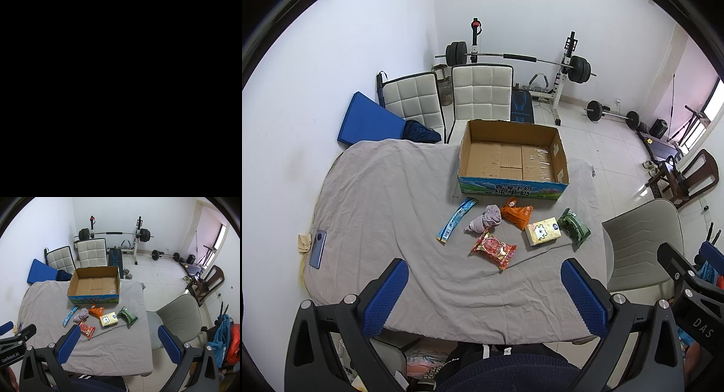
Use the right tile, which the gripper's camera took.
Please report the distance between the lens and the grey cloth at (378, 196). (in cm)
Roughly 55.1 centimetres from the viewpoint.
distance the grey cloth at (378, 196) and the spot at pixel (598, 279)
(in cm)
Straight line: 75.1 centimetres.
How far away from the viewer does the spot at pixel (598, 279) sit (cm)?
About 44.4 centimetres.
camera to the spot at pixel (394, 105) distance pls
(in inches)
Somewhere near 35.6 inches.
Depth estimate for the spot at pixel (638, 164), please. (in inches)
60.7 inches or so.
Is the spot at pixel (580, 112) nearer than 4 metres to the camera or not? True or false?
true
